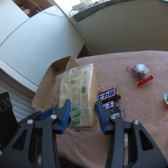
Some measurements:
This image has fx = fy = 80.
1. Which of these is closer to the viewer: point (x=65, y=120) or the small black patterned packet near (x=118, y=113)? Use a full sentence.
In the depth comparison of point (x=65, y=120) and the small black patterned packet near (x=118, y=113), the closer one is point (x=65, y=120).
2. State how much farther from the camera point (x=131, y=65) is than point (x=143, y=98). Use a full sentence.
The distance from the camera to point (x=131, y=65) exceeds that to point (x=143, y=98) by 0.056 m.
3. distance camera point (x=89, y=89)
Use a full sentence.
The camera's distance to point (x=89, y=89) comes out to 0.122 m.
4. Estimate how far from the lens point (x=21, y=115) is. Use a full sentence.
Seen from the camera, point (x=21, y=115) lies at a depth of 0.427 m.
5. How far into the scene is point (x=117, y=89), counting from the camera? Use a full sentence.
Point (x=117, y=89) lies at roughly 0.224 m from the camera.
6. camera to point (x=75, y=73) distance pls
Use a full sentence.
From the viewpoint of this photo, point (x=75, y=73) is 0.147 m away.
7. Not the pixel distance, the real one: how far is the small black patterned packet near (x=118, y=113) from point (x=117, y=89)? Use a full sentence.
The direct distance between the small black patterned packet near (x=118, y=113) and point (x=117, y=89) works out to 0.078 m.
